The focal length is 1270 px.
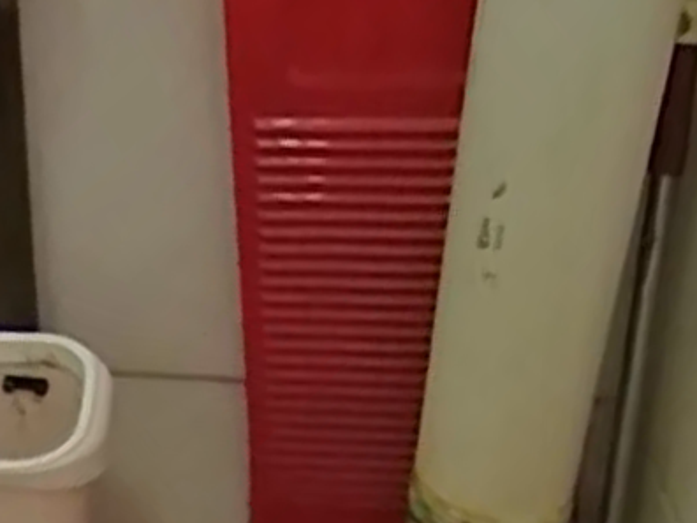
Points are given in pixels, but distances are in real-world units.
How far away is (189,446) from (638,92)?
0.434m

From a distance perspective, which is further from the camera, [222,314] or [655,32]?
[222,314]

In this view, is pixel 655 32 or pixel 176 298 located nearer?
pixel 655 32

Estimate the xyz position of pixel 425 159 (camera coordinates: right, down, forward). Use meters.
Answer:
(0.048, -0.065, 0.832)

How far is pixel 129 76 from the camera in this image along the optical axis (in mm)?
854

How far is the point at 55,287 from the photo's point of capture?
0.926 m

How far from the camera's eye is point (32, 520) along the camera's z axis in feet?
2.927

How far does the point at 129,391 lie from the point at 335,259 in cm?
20.9

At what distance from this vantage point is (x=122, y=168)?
883 millimetres

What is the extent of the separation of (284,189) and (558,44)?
0.697 ft

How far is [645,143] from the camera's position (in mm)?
802

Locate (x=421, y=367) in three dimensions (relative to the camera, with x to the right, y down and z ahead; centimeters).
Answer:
(5.2, 7.6, 91.4)

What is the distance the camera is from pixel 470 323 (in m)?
0.836

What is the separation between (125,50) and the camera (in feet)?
2.778

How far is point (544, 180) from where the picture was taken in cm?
77.7

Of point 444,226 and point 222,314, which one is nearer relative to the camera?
point 444,226

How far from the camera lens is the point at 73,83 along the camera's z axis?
86.3 centimetres

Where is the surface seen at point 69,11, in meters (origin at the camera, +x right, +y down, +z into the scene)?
(-0.184, -0.164, 0.840)

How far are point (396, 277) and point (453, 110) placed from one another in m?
0.135

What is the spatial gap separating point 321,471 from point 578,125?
1.056 ft

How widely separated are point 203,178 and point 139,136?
5.3cm
